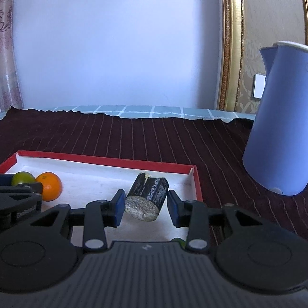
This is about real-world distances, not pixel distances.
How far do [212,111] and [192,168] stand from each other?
0.366 m

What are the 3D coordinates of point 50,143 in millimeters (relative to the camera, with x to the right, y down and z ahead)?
(-231, -22, 344)

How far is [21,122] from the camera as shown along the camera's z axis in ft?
1.496

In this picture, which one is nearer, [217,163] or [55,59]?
[217,163]

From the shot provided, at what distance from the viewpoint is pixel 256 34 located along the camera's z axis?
433mm

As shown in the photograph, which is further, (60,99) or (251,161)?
(60,99)

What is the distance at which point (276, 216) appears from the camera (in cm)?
19.1

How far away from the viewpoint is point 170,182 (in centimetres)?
24.8

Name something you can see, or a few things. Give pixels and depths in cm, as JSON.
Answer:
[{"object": "blue kettle", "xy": [294, 133], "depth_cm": 18.8}]

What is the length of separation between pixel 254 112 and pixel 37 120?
2.518 feet

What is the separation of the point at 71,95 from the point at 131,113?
54.6cm

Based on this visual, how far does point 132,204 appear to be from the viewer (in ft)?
0.422

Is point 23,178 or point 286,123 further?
point 286,123

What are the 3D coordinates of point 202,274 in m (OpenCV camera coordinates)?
(0.015, 0.036, 0.043)

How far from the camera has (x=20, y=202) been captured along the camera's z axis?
0.102m

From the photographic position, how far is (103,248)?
5.5 cm

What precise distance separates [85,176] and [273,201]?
0.289m

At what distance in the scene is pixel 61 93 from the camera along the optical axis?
842mm
